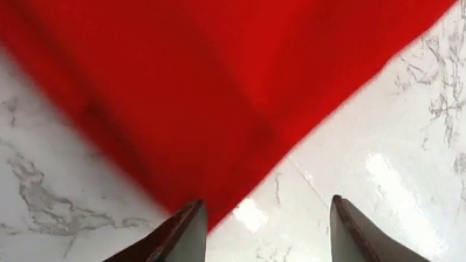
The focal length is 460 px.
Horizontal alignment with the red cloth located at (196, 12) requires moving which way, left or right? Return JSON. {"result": "left"}
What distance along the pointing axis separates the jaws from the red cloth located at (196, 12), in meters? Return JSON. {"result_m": 0.054}
